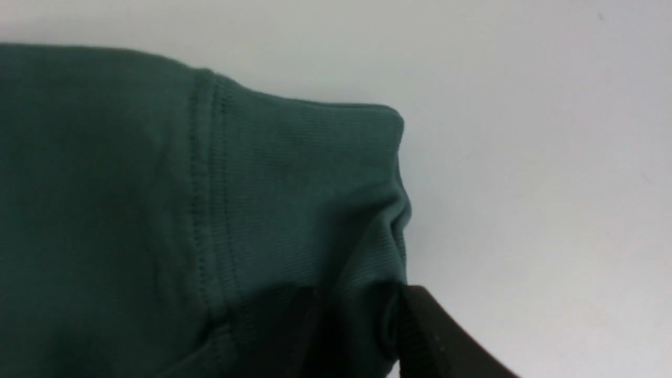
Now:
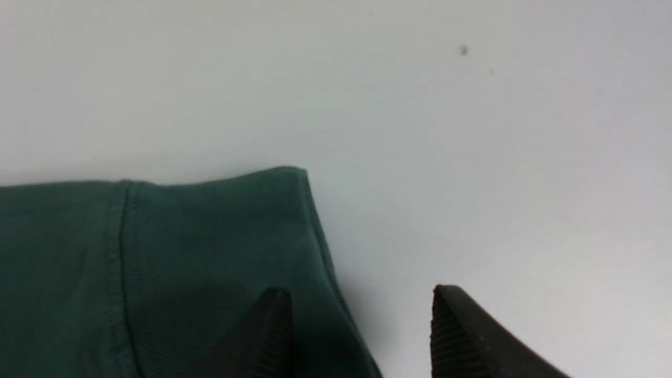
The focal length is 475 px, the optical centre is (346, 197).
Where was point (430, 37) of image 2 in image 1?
out of view
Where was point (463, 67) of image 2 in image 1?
[566, 21]
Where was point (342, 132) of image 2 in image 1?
[441, 66]
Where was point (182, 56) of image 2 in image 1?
out of view
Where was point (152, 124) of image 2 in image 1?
[245, 25]
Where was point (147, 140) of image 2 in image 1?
[239, 42]
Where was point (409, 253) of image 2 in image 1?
[499, 198]
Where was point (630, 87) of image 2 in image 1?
out of view
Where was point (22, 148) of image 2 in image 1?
[102, 28]
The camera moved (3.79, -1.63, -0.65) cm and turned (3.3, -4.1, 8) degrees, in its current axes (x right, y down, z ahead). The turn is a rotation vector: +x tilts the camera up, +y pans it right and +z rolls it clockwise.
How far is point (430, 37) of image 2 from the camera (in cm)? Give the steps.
Same point in image 1: out of view, so can't triangulate
Depth ≈ 17.3 cm
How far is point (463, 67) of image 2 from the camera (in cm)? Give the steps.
Same point in image 1: (566, 21)
Lens distortion: small
With the camera's turn undone = (566, 21) rotated by (-3.3, 4.1, -8) degrees = (578, 15)
Disparity in x = 578 - 463 = 115 px
Pixels from centre = 578 - 346 = 232 px
Depth = (focal length × move right - pixels from centre × move ahead) / disparity = (475 × 3.79 - 232 × (-0.65)) / 115 = (1800.25 - (-150.8)) / 115 = 1951.05 / 115 = 17.0 cm
